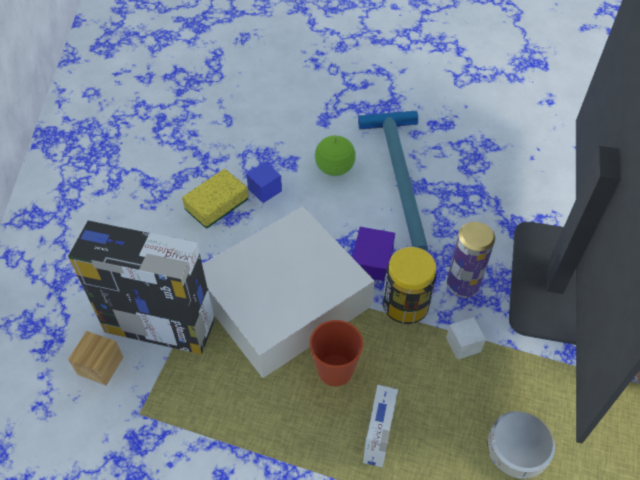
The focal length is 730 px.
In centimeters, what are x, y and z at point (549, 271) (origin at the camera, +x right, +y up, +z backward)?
(36.1, -5.0, -114.5)

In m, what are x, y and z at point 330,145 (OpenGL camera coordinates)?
(0.018, 0.162, -1.251)

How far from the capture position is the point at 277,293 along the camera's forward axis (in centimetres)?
106.3

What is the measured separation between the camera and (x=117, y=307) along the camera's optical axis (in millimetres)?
1028

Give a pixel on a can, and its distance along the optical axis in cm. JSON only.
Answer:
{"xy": [470, 259], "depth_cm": 105.8}

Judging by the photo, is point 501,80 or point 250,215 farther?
point 501,80

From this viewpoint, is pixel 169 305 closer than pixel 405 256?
Yes

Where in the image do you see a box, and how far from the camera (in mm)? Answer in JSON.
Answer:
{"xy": [284, 288], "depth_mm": 1069}

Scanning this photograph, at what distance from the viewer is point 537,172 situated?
1.30 m

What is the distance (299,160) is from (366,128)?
0.472 ft

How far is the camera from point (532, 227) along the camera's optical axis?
1215 mm

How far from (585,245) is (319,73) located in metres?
0.66

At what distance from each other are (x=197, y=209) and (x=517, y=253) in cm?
53.0

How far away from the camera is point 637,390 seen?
1050mm

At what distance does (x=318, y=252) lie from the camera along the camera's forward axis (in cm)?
110.7

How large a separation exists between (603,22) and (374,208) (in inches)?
28.53

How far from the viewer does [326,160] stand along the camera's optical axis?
49.23 inches

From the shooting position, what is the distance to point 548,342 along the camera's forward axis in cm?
109.7

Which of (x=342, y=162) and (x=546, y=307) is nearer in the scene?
(x=546, y=307)
